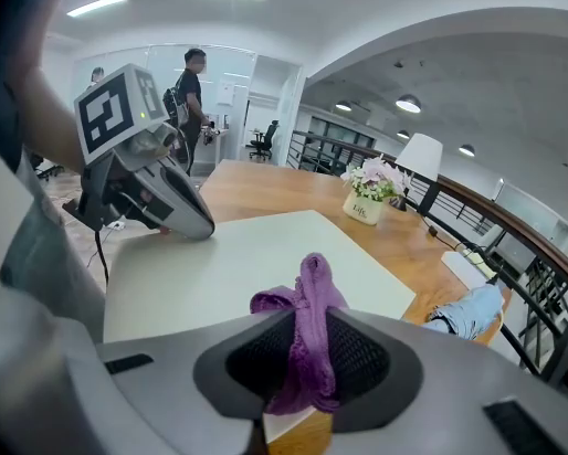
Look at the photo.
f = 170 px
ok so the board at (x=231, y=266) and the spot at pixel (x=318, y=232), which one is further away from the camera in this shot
The spot at pixel (x=318, y=232).
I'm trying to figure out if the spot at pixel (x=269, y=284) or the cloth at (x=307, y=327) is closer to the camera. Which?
The cloth at (x=307, y=327).
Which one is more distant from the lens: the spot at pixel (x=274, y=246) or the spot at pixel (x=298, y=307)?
The spot at pixel (x=274, y=246).
